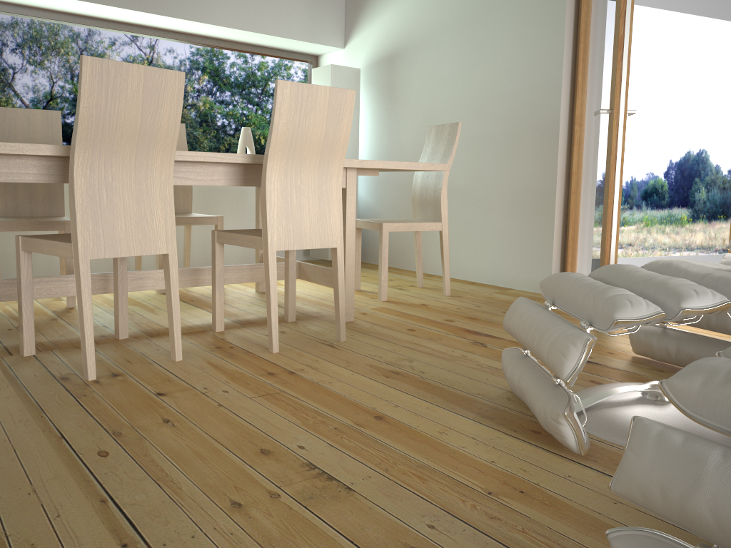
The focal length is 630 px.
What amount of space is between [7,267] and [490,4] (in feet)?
11.5

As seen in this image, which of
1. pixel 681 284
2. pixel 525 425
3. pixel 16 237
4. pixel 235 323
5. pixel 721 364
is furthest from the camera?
pixel 235 323

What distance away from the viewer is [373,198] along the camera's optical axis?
5.15 m

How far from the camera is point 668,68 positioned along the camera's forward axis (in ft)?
67.7

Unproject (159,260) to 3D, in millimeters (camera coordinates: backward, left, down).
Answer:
(-3601, 1172, 33)

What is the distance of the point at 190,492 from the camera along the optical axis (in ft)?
4.33

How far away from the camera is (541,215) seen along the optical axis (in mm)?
3866

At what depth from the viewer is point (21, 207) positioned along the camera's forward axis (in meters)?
3.38

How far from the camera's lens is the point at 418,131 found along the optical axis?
4.69 metres

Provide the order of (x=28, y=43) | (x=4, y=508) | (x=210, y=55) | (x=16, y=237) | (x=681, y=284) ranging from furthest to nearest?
1. (x=210, y=55)
2. (x=28, y=43)
3. (x=16, y=237)
4. (x=681, y=284)
5. (x=4, y=508)

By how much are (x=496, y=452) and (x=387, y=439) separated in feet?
0.89

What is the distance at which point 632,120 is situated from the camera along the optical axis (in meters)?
20.3

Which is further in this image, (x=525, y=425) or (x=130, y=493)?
(x=525, y=425)

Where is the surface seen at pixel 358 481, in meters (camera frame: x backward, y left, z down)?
(-1.38, 0.01, 0.50)

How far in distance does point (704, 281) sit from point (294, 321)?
180 cm

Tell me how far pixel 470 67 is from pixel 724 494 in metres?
3.81

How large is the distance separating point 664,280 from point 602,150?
1632 mm

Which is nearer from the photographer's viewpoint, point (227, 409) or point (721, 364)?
point (721, 364)

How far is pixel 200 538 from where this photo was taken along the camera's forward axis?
115 centimetres

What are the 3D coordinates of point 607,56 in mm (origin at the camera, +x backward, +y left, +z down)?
(-3082, -1177, -970)

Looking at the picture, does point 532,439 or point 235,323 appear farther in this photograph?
point 235,323

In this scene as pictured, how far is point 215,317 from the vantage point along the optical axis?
2.73 m

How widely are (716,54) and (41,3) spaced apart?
2280 centimetres
